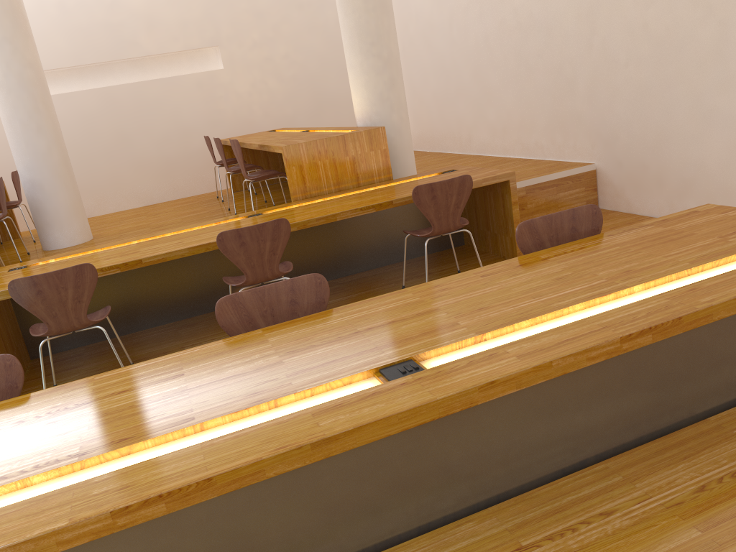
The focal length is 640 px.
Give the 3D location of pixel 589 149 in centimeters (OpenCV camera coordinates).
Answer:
(182, -104, 523)

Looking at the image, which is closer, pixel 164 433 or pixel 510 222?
pixel 164 433

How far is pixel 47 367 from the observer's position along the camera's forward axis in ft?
12.4

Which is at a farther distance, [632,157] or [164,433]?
[632,157]

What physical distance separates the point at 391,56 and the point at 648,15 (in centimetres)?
182

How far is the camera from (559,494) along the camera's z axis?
1.49 meters

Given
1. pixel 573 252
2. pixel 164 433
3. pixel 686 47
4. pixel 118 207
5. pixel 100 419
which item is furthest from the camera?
pixel 118 207

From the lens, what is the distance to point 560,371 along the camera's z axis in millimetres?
1478

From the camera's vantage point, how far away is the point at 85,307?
10.2ft

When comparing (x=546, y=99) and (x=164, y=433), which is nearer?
(x=164, y=433)

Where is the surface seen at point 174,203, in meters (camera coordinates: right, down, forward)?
(-2.21, -0.82, 7.27)

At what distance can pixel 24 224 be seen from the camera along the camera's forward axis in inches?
281

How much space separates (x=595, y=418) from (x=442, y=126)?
6.37 metres

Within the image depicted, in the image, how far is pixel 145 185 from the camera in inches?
295

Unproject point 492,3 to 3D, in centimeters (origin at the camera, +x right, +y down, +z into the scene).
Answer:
(117, -256, 599)

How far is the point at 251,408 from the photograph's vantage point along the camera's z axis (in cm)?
149

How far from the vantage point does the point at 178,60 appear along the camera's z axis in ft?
24.7

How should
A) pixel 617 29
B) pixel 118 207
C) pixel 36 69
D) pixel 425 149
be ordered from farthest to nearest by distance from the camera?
pixel 425 149
pixel 118 207
pixel 36 69
pixel 617 29

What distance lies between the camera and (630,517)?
1.37 meters

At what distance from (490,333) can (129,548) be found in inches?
38.4

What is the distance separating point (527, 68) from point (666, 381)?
4696 millimetres

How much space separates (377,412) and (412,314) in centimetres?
57

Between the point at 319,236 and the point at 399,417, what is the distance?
10.5ft
